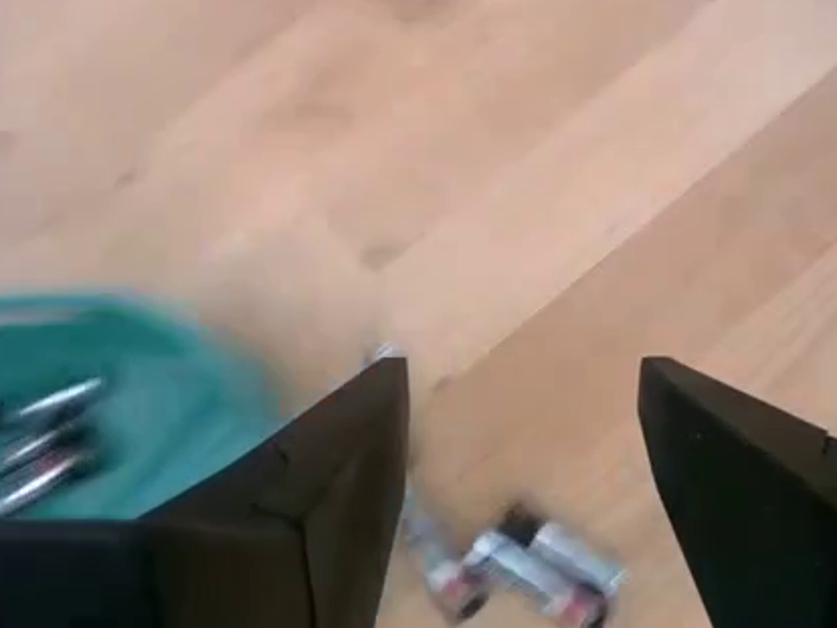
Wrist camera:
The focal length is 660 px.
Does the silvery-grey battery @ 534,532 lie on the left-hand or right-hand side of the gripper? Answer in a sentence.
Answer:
To bring the tool in line with the silvery-grey battery @ 534,532, nudge it right.
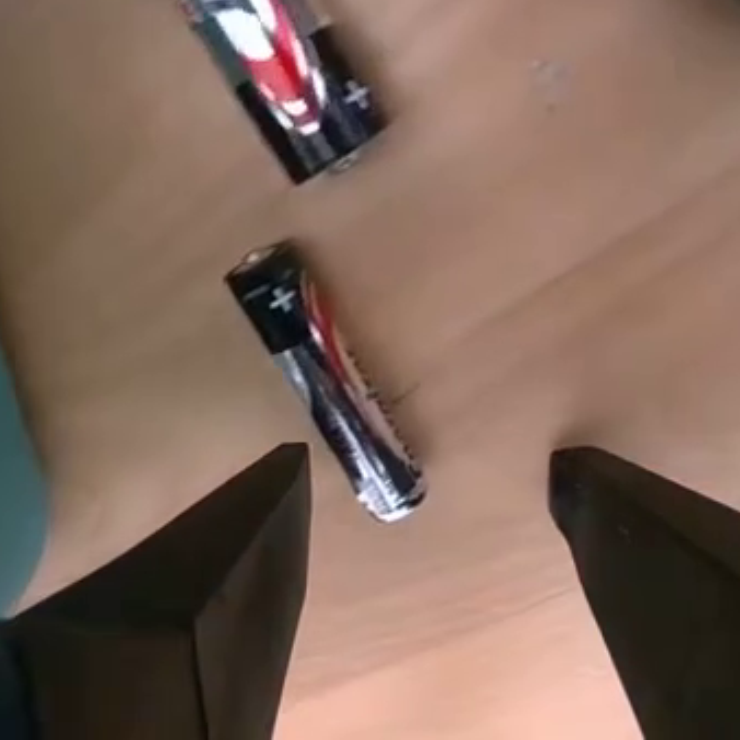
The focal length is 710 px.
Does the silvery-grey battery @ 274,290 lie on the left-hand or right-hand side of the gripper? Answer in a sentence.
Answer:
To bring the tool in line with the silvery-grey battery @ 274,290, nudge it left.
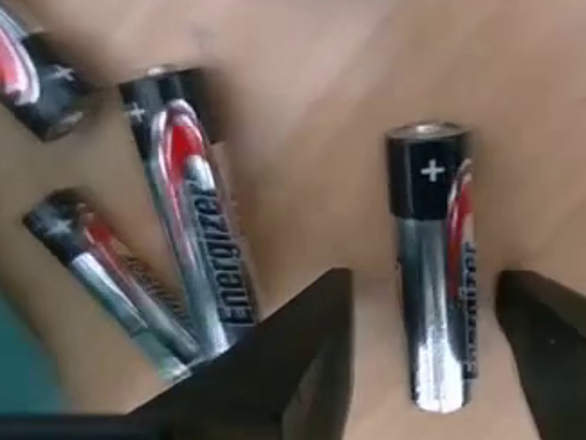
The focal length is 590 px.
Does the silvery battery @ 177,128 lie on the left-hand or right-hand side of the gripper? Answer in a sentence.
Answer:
To bring the tool in line with the silvery battery @ 177,128, nudge it left.
